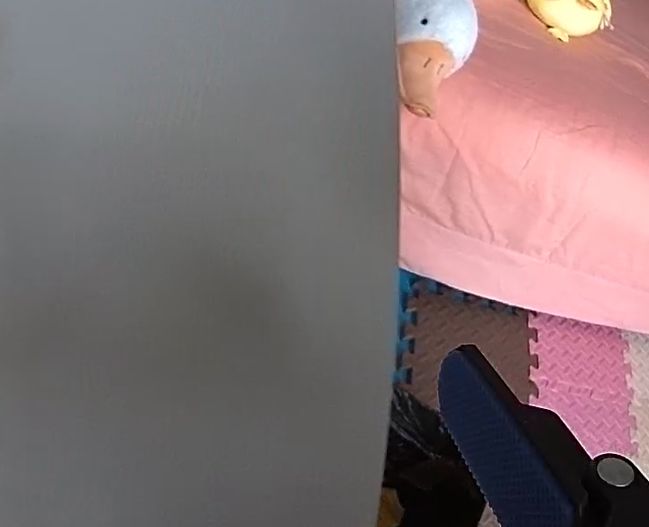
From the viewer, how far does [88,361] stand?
15.3 centimetres

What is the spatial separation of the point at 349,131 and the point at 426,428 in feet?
2.032

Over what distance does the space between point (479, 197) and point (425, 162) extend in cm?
12.3

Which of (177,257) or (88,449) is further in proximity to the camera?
(177,257)

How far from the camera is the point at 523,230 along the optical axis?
3.133 feet

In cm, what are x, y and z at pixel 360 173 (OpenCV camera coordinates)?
(1.5, -3.6, 22.5)

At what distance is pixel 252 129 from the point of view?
225mm

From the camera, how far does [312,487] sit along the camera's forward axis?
0.496ft

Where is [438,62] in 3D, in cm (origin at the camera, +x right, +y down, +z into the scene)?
(16.6, -27.2, 72.9)

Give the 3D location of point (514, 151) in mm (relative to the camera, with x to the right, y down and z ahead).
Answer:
(305, -168, 834)

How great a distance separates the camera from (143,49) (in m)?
0.238

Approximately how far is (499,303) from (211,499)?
1104 mm

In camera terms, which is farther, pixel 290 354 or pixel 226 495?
pixel 290 354

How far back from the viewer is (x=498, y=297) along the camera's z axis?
111.4 centimetres

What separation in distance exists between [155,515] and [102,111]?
15.9 cm

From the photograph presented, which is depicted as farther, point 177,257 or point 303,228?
point 303,228

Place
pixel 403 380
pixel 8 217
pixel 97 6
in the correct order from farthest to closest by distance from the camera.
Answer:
pixel 403 380 → pixel 97 6 → pixel 8 217

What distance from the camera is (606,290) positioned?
3.484 feet

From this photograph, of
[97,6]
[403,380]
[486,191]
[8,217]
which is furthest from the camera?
[403,380]

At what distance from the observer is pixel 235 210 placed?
199 mm

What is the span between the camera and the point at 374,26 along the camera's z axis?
295 millimetres

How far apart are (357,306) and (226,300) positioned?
0.044 metres

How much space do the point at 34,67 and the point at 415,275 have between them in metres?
0.986
